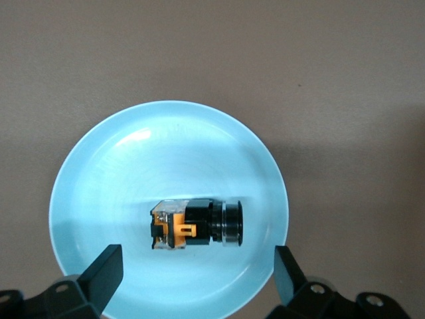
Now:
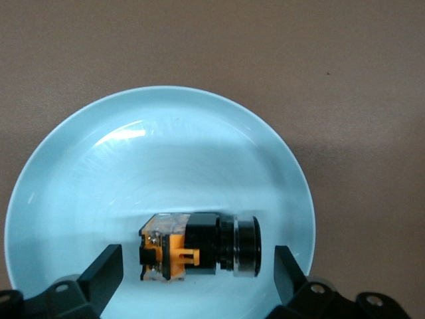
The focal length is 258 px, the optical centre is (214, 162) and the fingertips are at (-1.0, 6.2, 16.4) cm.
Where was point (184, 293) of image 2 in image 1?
[185, 259]
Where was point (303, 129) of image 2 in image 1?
[280, 131]
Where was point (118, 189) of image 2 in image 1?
[133, 181]
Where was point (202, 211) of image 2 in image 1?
[199, 197]
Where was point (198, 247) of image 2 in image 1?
[195, 223]
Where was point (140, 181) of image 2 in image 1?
[150, 174]
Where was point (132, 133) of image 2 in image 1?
[142, 137]
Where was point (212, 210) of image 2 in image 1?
[206, 197]
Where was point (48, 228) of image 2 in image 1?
[79, 212]
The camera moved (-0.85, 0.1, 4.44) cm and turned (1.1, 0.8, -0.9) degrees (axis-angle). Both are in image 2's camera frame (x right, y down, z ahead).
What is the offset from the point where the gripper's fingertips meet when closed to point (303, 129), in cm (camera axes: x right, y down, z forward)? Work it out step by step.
Same point in image 1: (280, 131)
Lens distortion: small
Without the rotation = (280, 131) rotated by (-1.1, -0.8, 0.9) degrees = (276, 137)
Parallax in x = 276 - 303 = -27 px
Pixels from centre = 276 - 214 = 62 px
Depth = (focal length × move right - pixels from centre × move ahead) / parallax = (258 × (-0.85) - 62 × 4.44) / (-27) = (-219.3 - 275.28) / (-27) = -494.58 / (-27) = 18.3 cm
Right of the camera = (x - centre x) × depth / focal length = (303 - 214) × 18.3 / 258 = 6.3 cm
Down from the camera = (y - centre y) × depth / focal length = (129 - 162) × 18.3 / 258 = -2.3 cm
From the fingertips = (right, down, depth) - fingertips = (6.3, -2.3, 18.3) - (-1.0, 6.2, 16.4) = (7.3, -8.5, 1.9) cm
Between the fingers? no
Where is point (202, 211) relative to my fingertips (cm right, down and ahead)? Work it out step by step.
Same point in image 1: (199, 197)
Lens distortion: small
Without the rotation = (199, 197) rotated by (-1.1, -0.8, 0.9) degrees = (195, 202)
Parallax in y = 202 - 211 = -9 px, too small to triangulate
Depth by eye ≈ 17.1 cm
Right of the camera = (x - centre x) × depth / focal length = (202 - 214) × 17.1 / 258 = -0.8 cm
Down from the camera = (y - centre y) × depth / focal length = (211 - 162) × 17.1 / 258 = 3.2 cm
From the fingertips = (right, down, depth) - fingertips = (-0.8, 3.2, 17.1) - (-1.0, 6.2, 16.4) = (0.2, -3.0, 0.7) cm
Between the fingers? no
